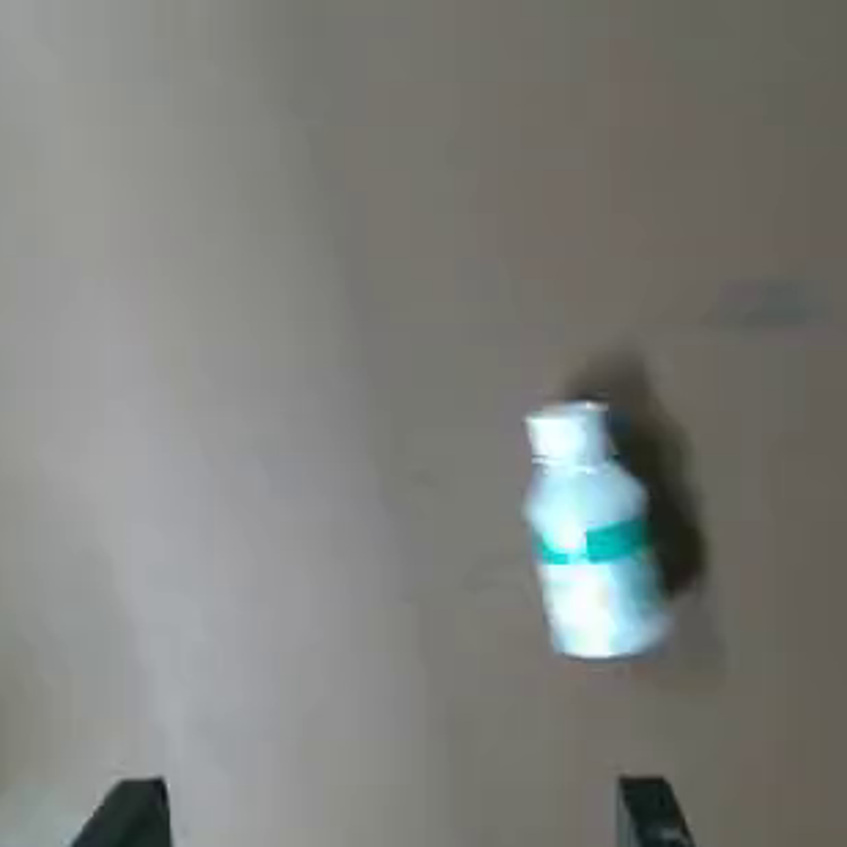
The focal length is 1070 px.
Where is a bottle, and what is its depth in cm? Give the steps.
Position in the image: (585, 508)
Edges: (566, 403), (613, 656)
Apparent span = √((613 − 566)² + (656 − 403)²) = 257 px
True span ≈ 10.3 cm
Distance from the camera = focal length × true span ÷ apparent span = 1070 × 10.3 ÷ 257 = 42.9 cm
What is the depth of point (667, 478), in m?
0.46
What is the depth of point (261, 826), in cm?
51.0
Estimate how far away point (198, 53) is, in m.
0.44
